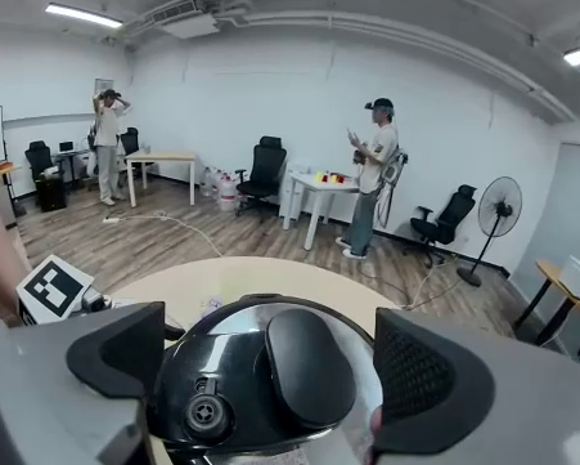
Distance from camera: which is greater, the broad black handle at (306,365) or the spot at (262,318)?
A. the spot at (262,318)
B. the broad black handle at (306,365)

A.

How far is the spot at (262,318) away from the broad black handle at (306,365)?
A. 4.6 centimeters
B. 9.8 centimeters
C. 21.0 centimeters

B.

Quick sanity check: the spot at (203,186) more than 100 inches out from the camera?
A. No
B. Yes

B.

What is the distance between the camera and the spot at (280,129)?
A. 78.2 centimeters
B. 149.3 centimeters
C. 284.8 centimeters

C.

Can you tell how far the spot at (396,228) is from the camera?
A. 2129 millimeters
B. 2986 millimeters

B.

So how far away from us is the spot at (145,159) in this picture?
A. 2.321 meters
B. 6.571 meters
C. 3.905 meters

A.

